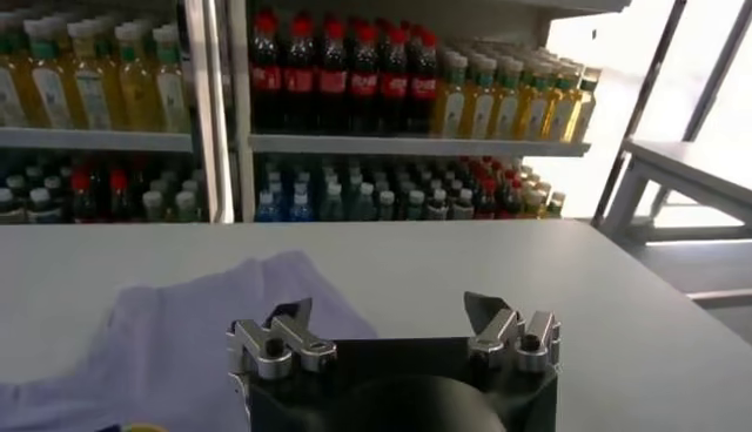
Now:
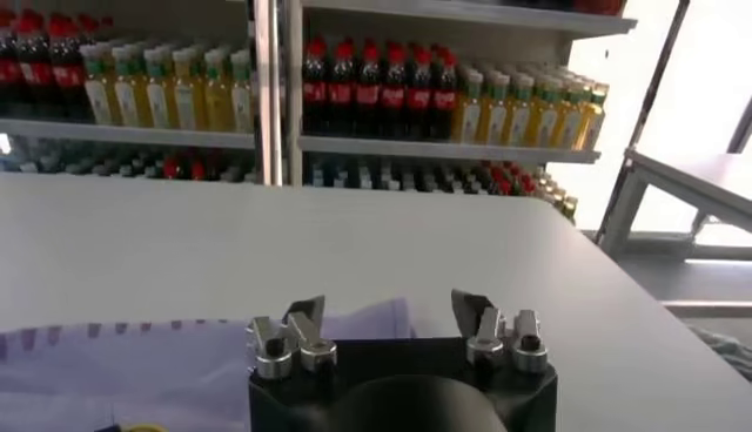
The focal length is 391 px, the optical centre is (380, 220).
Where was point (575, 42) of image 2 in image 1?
[554, 22]
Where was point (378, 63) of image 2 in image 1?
[344, 44]
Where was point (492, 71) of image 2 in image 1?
[475, 53]
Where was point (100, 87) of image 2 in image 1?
out of view
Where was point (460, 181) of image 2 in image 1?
[438, 179]
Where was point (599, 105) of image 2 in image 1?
[590, 92]
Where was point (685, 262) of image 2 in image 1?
[646, 245]
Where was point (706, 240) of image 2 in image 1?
[664, 222]
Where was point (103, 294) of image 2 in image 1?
out of view
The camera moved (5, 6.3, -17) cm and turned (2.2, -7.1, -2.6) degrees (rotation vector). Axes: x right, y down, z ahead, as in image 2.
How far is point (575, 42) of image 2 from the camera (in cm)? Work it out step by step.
Match in image 1: (554, 22)
Lens distortion: small
Without the rotation = (554, 22) rotated by (-2.2, 7.1, 2.6) degrees = (621, 38)
Disparity in x = 621 - 575 = 46 px
Pixels from centre = 621 - 380 = 241 px
Depth = (focal length * move right - pixels from centre * move ahead) / disparity = (391 * 5 - 241 * (-17)) / 46 = (1955 - (-4097)) / 46 = 6052 / 46 = 131.6 cm
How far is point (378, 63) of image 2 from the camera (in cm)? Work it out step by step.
Match in image 1: (344, 44)
Lens distortion: small
Without the rotation = (344, 44) rotated by (-2.2, 7.1, 2.6) degrees = (400, 62)
Disparity in x = 400 - 378 = 22 px
Pixels from centre = 400 - 380 = 20 px
Depth = (focal length * move right - pixels from centre * move ahead) / disparity = (391 * 5 - 20 * (-17)) / 22 = (1955 - (-340)) / 22 = 2295 / 22 = 104.3 cm
